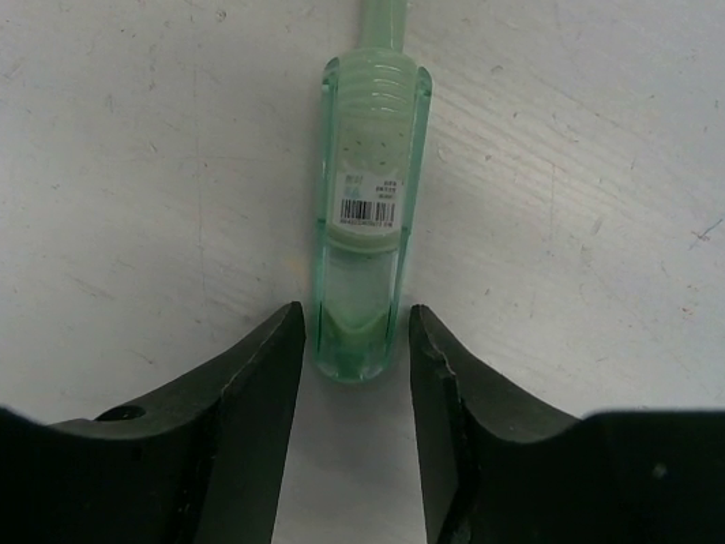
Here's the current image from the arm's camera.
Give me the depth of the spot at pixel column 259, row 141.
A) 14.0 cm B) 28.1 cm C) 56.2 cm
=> A
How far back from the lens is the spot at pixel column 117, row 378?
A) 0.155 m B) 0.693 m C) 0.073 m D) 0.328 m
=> A
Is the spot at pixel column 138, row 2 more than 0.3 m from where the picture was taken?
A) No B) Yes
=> A
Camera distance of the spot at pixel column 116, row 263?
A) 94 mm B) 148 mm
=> B
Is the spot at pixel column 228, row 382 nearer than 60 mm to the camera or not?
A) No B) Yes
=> A
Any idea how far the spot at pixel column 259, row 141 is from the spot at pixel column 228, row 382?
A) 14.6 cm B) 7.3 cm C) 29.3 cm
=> B
